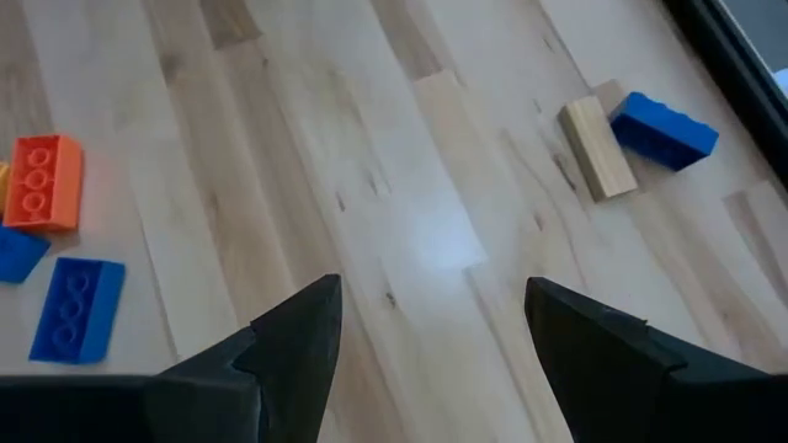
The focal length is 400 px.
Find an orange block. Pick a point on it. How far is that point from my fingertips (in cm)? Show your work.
Where the fingertips would meet: pixel (437, 292), depth ≈ 10.9 cm
Orange block: pixel (44, 183), depth ≈ 26.7 cm
Forward = object depth - fingertip depth = 26.7 - 10.9 = 15.8 cm
Right of the fingertips ≈ -25.0 cm
Down from the fingertips ≈ -4.6 cm
Distance = √(forward² + right² + down²) = √(15.8² + (-25.0)² + (-4.6)²) = 29.9 cm
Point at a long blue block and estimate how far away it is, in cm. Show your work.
Location: (22, 247)
Edges: (10, 283), (25, 234)
Span in the image = √((25 - 10)² + (283 - 234)²) = 51 px
Physical span ≈ 3.4 cm
Distance = focal length × physical span / span in the image = 400 × 3.4 / 51 = 26.7 cm
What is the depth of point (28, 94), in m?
0.306
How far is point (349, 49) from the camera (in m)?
0.317
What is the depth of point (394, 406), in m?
0.256
